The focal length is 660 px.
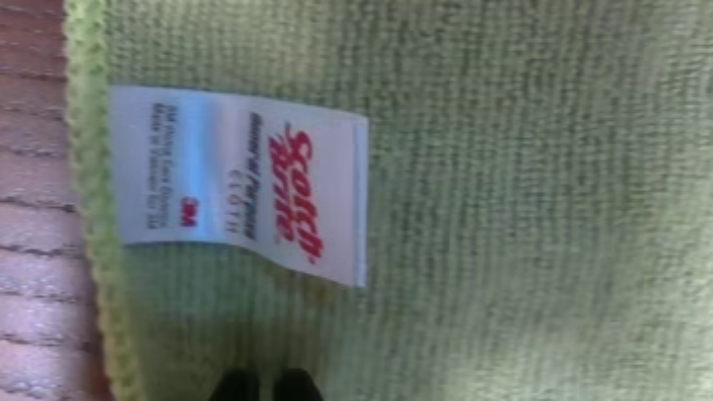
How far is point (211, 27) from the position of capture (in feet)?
0.284

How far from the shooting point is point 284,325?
0.320 feet

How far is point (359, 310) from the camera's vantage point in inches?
3.89

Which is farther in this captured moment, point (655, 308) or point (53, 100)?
point (655, 308)

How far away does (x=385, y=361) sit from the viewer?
0.332 ft

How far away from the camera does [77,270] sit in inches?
3.64

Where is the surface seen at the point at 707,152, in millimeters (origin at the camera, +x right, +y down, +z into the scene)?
(51, -7, 104)

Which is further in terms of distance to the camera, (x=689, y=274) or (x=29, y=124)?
(x=689, y=274)

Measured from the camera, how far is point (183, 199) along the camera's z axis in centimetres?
9.1

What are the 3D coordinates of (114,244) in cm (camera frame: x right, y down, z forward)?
(-3.4, 0.6, 9.0)

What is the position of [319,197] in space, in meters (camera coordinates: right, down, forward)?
(-0.006, 0.000, 0.094)

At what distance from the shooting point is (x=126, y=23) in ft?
0.278

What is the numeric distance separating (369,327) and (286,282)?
0.047 feet

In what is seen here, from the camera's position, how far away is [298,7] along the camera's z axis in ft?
0.290

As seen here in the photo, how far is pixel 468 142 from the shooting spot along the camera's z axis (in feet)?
0.317

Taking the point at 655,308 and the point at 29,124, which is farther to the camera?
the point at 655,308

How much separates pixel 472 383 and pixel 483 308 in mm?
12

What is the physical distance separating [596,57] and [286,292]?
56mm

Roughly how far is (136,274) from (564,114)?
66 millimetres

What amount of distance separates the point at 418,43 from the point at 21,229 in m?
0.062
